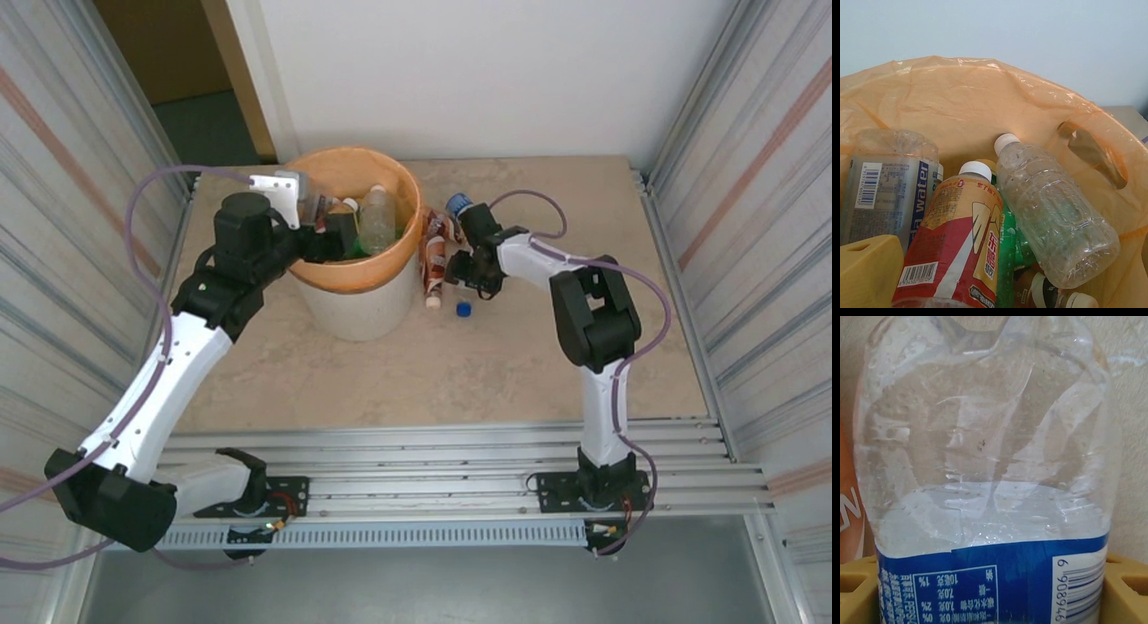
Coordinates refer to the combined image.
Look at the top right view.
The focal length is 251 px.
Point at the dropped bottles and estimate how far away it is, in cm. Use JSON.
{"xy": [1056, 219], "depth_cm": 18.2}
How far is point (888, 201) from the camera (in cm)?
17.0
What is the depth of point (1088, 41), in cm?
62.1
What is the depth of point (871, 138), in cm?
18.7
